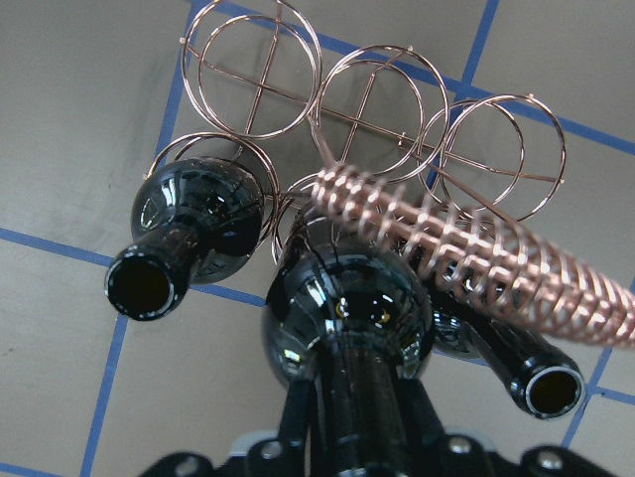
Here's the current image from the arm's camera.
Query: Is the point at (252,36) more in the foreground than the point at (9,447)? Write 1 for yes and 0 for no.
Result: 1
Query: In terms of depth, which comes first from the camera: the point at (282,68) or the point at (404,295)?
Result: point at (404,295)
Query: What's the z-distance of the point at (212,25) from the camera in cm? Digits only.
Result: 38.2
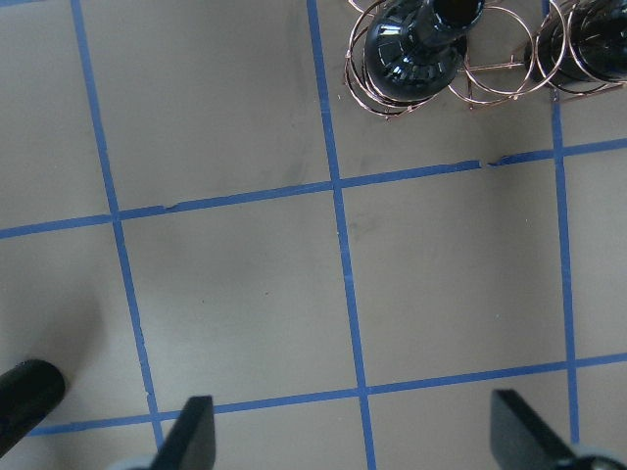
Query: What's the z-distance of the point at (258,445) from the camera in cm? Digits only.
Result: 53.8
